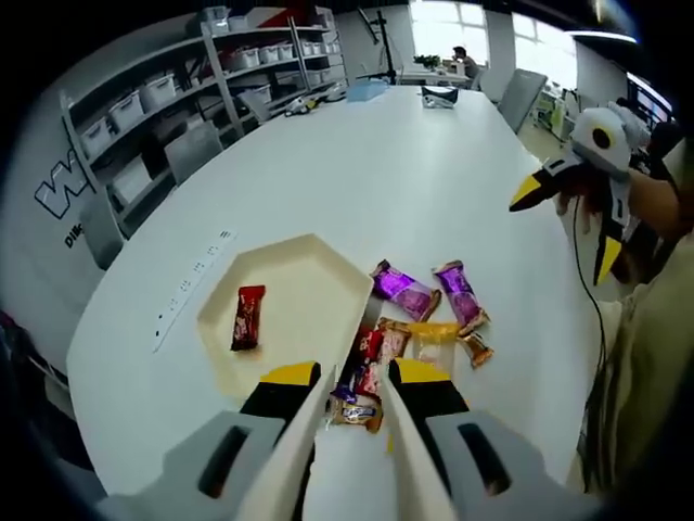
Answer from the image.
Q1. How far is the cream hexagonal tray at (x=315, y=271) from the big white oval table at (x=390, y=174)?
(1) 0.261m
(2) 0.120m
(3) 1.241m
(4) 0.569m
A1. 1

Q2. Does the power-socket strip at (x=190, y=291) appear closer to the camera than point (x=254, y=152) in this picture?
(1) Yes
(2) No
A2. 1

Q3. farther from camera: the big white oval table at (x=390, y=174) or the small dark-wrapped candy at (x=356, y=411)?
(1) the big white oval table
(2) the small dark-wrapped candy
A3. 1

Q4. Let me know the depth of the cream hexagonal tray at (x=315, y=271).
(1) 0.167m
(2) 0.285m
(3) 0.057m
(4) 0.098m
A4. 2

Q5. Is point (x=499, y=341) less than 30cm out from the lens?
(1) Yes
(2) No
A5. 1

